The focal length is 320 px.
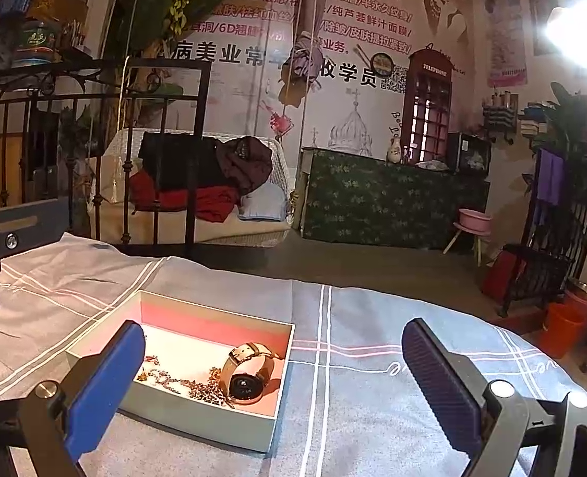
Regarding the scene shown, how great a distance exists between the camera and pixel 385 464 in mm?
221

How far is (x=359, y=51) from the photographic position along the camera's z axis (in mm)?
2658

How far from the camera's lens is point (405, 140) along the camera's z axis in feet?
9.637

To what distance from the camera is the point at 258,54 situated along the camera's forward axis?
2496 mm

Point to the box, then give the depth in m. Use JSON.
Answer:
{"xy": [194, 418], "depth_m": 0.225}

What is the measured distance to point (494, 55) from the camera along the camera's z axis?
2.570 meters

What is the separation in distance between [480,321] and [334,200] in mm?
2132

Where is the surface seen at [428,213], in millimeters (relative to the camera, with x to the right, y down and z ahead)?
(1232, -221, 2739)

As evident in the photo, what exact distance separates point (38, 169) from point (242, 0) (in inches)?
89.33

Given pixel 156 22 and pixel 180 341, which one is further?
pixel 156 22

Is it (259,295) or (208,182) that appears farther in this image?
(208,182)

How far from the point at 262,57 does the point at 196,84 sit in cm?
63.0

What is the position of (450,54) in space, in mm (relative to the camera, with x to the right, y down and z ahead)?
(1774, -1992, 2812)

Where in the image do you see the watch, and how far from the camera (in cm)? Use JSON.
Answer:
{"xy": [247, 376], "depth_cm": 31.5}

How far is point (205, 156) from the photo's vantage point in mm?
1726

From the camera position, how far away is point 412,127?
290.8cm

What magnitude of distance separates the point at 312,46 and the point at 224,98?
88.6 centimetres

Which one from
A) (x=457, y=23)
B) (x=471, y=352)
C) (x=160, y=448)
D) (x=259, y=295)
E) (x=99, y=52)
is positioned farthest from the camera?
(x=457, y=23)

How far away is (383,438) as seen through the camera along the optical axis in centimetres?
25.2
